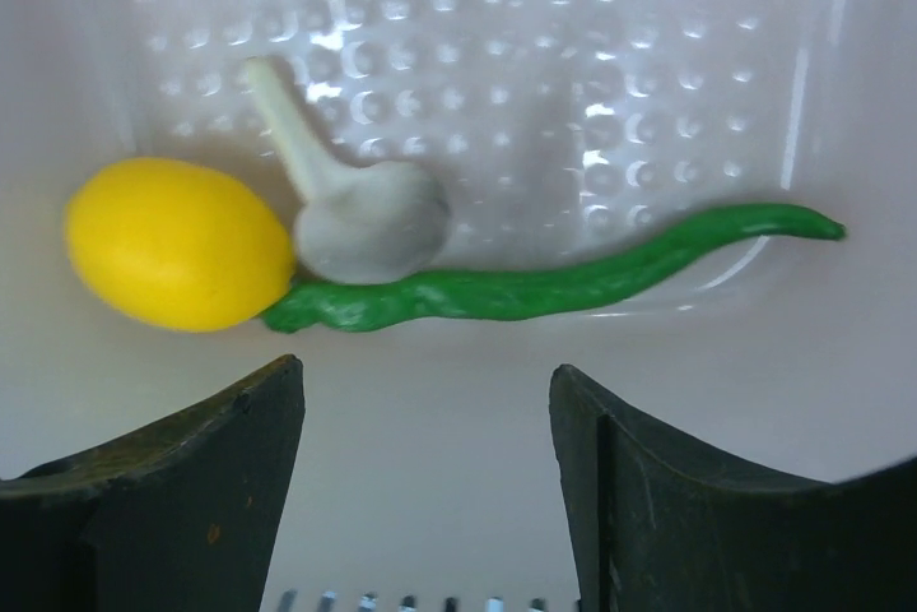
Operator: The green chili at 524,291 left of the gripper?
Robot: nope
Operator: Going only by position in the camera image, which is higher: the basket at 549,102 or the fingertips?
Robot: the basket at 549,102
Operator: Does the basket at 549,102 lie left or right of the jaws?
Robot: right
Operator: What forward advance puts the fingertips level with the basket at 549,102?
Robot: around 11.7 centimeters
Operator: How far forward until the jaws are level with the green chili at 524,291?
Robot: around 6.6 centimeters
